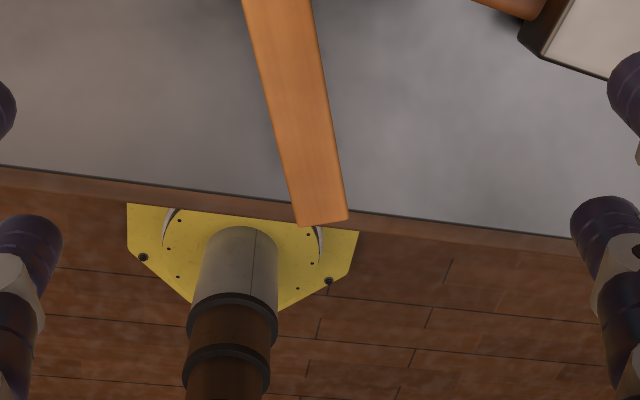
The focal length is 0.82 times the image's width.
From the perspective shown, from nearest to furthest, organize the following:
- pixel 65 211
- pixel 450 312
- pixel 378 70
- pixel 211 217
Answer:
1. pixel 378 70
2. pixel 211 217
3. pixel 65 211
4. pixel 450 312

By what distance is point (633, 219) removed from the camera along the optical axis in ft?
0.647

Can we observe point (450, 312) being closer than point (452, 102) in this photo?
No

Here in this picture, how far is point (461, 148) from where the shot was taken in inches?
14.78

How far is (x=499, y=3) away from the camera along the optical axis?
0.297 m

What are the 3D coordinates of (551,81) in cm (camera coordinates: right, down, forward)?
(15.4, -7.9, 35.1)

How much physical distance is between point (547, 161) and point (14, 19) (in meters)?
0.364

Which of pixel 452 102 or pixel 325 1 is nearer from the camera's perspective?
pixel 325 1

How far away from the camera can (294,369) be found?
1.650 m

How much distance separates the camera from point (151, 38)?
0.324 m

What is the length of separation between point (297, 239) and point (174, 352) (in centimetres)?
67.8

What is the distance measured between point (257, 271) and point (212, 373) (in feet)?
0.794

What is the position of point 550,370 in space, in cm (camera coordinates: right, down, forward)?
(74.7, 55.3, 170.8)

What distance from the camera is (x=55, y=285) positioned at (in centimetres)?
141.9

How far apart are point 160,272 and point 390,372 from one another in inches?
31.52

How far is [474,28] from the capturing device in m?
0.329

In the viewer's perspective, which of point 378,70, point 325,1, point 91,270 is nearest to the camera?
point 325,1

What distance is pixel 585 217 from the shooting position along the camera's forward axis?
0.207 meters

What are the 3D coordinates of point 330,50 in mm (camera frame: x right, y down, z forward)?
(7, -94, 333)

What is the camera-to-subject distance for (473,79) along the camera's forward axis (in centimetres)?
34.7

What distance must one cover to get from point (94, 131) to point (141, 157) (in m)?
0.034

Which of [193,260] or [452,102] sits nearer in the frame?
[452,102]

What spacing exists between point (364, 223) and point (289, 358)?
1237 mm
